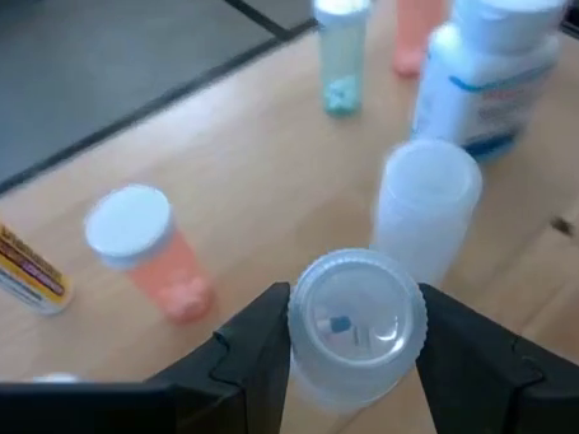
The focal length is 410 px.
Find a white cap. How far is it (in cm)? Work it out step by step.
Position in the image: (130, 218)
Opposite edges: (95, 251), (166, 199)
Size in pixels = √((166 − 95)² + (251 − 199)²) = 88 px
Physical size ≈ 2.6 cm
Distance from the camera = focal length × physical size / size in pixels = 410 × 2.6 / 88 = 12.1 cm
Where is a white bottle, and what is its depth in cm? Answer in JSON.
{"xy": [494, 46], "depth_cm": 15.6}
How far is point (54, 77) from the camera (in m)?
1.877
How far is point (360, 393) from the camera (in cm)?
9.3
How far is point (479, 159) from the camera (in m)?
0.206
